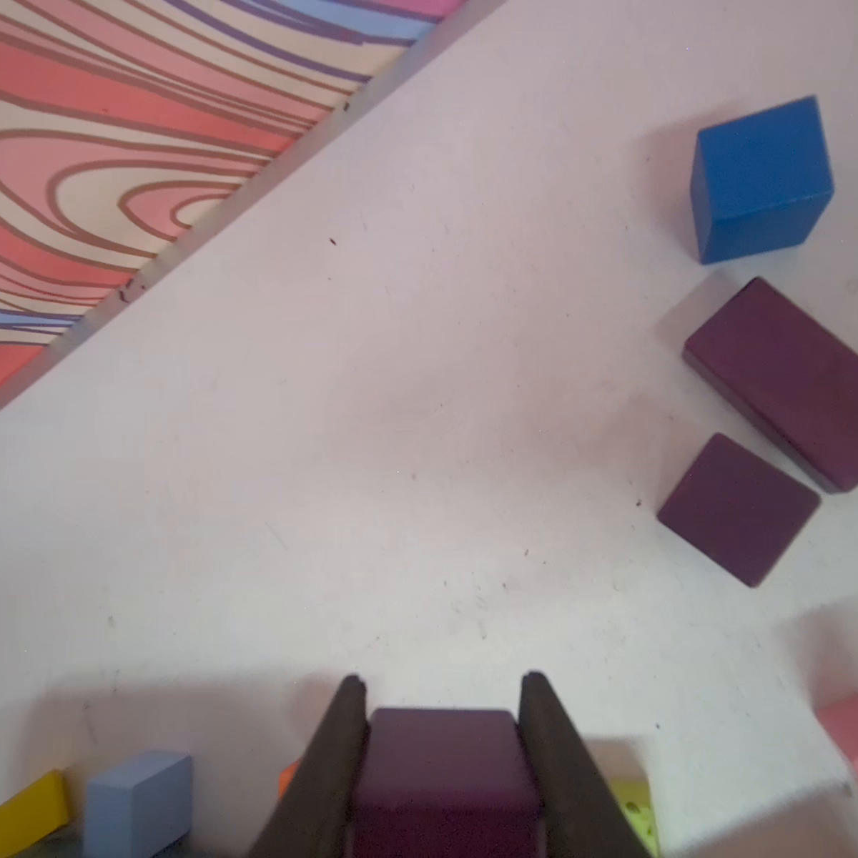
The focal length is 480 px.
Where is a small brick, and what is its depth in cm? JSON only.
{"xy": [738, 508], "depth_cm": 13.3}
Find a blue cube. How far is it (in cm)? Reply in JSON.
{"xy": [762, 171], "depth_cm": 14.2}
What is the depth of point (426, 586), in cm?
19.8
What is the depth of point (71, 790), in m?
0.261
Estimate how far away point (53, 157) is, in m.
0.252
